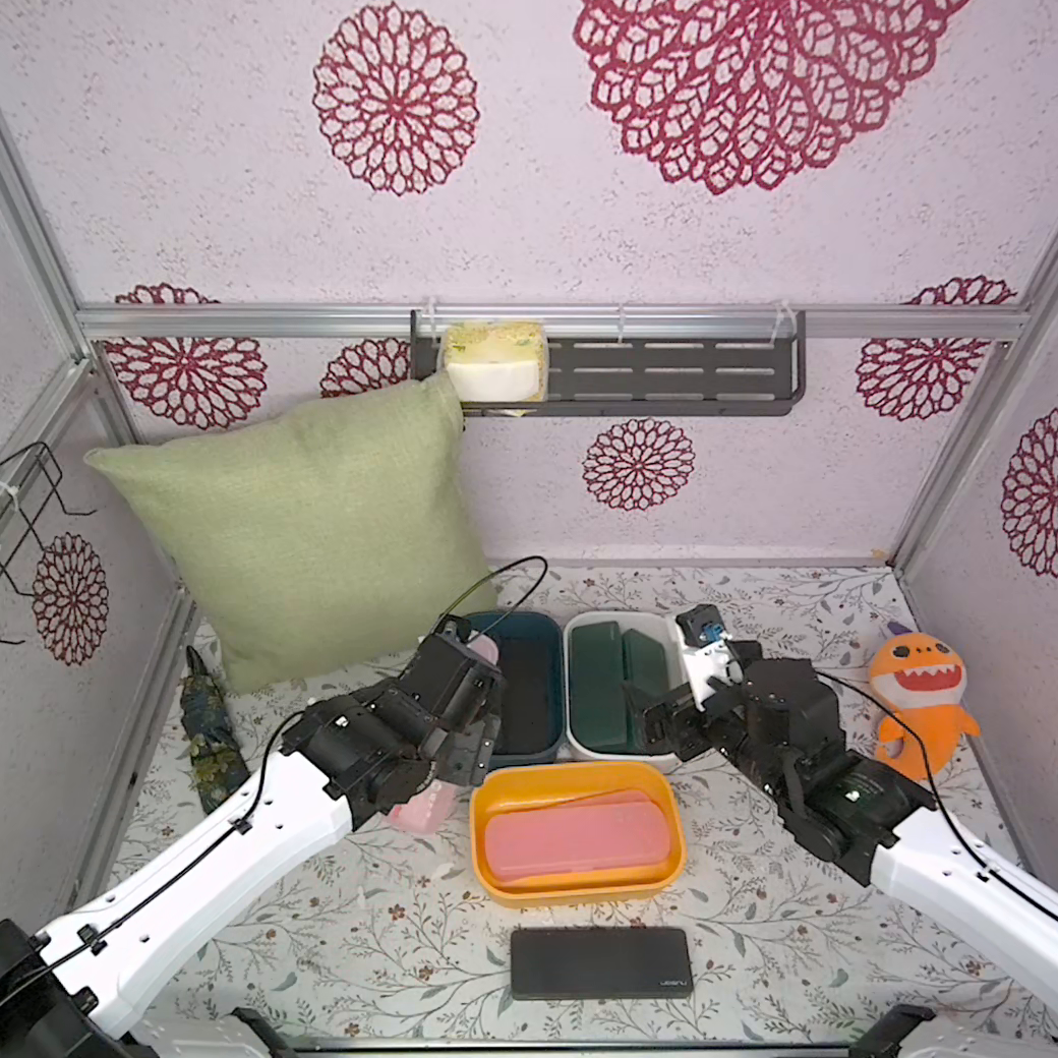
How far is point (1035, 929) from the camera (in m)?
0.465
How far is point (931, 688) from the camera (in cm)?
98.8
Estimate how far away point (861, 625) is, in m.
1.159
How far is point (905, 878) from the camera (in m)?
0.527
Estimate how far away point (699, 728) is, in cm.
69.5
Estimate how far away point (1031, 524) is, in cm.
99.4
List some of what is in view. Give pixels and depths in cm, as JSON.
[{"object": "yellow white sponge", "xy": [486, 360], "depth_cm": 91.7}]
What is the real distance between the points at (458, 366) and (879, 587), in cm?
76.0
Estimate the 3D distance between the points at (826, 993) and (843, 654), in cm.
49.8
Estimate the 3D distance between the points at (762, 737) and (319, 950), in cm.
56.3
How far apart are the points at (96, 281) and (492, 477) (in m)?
0.567
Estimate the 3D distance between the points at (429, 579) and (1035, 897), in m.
0.716
